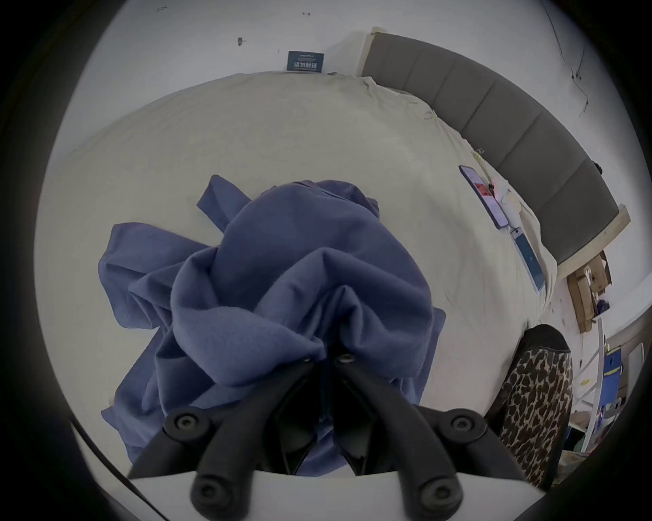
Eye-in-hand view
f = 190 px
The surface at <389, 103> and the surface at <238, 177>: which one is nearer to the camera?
the surface at <238, 177>
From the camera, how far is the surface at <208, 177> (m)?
about 0.187 m
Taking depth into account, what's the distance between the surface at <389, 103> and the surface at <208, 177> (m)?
about 0.555 m
